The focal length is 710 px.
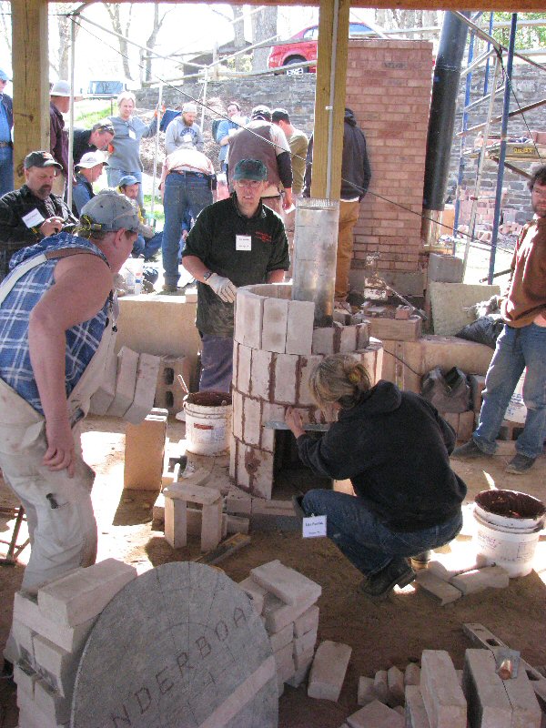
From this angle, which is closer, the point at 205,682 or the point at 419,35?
the point at 205,682

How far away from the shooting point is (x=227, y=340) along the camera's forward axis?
211 inches

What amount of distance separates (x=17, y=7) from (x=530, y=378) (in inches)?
174

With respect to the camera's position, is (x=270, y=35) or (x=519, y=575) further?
(x=270, y=35)

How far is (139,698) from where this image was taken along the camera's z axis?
2.20 metres

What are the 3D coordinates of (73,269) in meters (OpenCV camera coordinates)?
(-0.72, -0.34, 2.57)

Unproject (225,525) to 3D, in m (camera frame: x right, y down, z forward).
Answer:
(-0.28, 0.95, 4.18)

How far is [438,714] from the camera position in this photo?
237 centimetres

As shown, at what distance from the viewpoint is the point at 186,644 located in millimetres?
2316

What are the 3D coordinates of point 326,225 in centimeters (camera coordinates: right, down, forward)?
(31, -82, 421)

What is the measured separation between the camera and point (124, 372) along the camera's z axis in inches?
136

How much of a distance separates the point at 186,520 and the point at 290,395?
3.07 feet

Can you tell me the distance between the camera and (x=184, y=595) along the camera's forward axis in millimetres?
2348

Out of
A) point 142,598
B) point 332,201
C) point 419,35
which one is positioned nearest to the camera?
point 142,598

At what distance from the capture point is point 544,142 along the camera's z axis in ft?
25.8

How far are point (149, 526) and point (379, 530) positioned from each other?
154 centimetres

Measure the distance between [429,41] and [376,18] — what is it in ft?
69.4

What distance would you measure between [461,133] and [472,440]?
6176mm

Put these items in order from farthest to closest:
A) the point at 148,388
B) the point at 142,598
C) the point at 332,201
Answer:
the point at 332,201 → the point at 148,388 → the point at 142,598

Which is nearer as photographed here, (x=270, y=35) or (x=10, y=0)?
(x=10, y=0)

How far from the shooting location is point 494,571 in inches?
153

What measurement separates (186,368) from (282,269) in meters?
1.88

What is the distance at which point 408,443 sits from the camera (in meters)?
3.27
